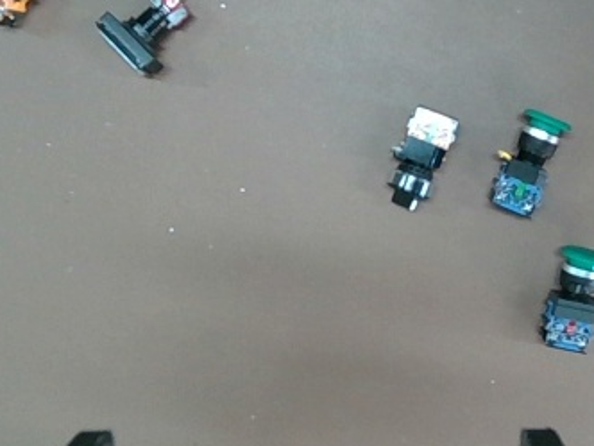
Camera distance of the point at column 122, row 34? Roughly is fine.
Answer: approx. 532 mm
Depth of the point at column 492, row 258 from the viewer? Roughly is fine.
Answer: approx. 543 mm
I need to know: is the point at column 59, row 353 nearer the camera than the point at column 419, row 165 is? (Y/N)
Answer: N
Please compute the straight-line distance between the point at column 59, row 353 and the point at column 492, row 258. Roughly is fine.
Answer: approx. 371 mm
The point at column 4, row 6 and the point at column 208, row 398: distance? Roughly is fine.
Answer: approx. 351 mm
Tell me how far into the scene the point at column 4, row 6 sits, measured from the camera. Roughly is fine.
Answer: approx. 547 mm
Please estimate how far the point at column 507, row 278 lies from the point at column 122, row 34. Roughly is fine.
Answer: approx. 353 mm
